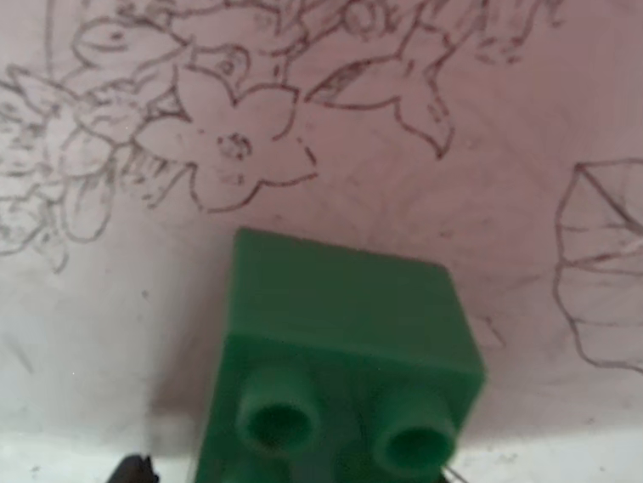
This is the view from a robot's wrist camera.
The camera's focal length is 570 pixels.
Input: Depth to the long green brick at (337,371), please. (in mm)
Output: 73 millimeters
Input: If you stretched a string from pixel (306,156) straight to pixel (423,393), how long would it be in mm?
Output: 31 millimeters
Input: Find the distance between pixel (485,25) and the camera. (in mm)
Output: 68 millimeters
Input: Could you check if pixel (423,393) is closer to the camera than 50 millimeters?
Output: no
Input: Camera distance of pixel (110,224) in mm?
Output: 79 millimeters
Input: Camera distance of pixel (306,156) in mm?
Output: 76 millimeters
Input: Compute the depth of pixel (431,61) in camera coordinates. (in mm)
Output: 70 millimeters
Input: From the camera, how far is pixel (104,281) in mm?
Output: 84 millimeters
